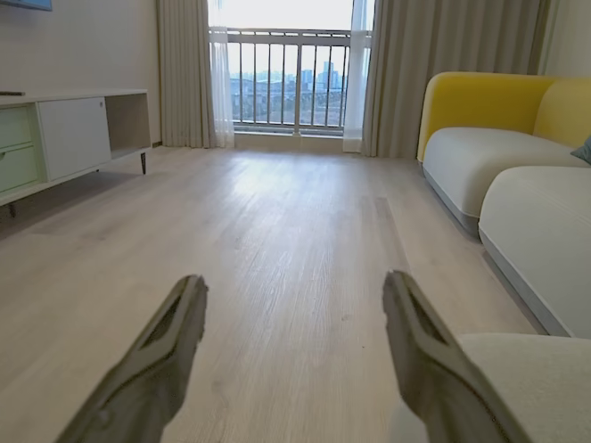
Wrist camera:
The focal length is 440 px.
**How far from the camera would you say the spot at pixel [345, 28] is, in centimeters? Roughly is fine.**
359 cm

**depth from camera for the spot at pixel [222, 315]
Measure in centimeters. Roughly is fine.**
119 cm

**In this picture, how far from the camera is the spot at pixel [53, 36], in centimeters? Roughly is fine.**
226 cm

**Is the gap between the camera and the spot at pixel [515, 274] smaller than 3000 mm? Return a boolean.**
True

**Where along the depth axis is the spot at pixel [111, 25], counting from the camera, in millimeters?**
2809 mm

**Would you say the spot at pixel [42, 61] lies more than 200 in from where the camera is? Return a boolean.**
False

